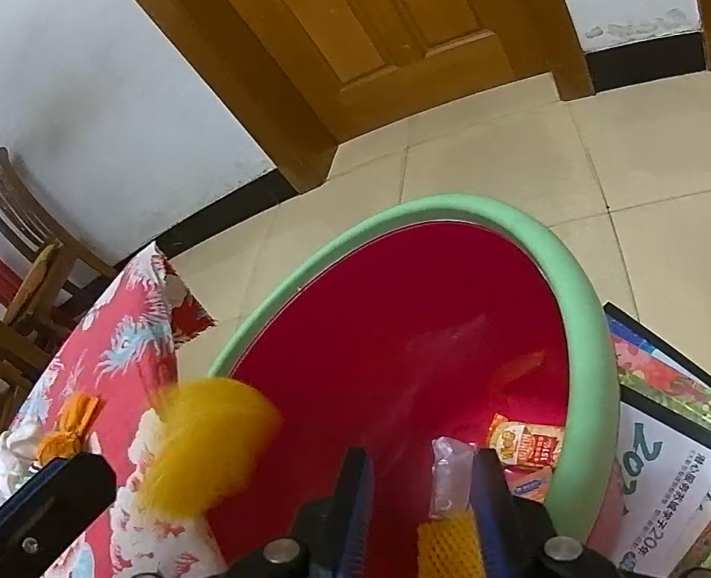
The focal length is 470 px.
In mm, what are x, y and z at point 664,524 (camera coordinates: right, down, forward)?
(238, 180, 270)

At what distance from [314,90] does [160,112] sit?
516mm

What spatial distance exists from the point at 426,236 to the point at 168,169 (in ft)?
5.052

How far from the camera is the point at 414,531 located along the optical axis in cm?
35.2

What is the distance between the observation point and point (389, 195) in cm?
127.9

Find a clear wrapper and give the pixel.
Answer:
(449,477)

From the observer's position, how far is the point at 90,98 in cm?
132.3

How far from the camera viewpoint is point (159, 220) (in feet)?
5.768

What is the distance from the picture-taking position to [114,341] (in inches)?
14.00

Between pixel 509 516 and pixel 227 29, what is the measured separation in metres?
1.500

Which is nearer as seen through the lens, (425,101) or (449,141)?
(449,141)

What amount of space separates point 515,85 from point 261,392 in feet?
4.364

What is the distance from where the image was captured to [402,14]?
48.33 inches

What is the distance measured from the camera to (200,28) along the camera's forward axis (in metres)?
1.151

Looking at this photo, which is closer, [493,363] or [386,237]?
[386,237]

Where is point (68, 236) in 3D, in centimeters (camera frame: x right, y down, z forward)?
(-119.8, -24.9, 167.6)

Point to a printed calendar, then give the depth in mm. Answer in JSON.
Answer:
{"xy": [677, 470], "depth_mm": 286}

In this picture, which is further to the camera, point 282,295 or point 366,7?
point 366,7

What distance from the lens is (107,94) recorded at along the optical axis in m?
1.315
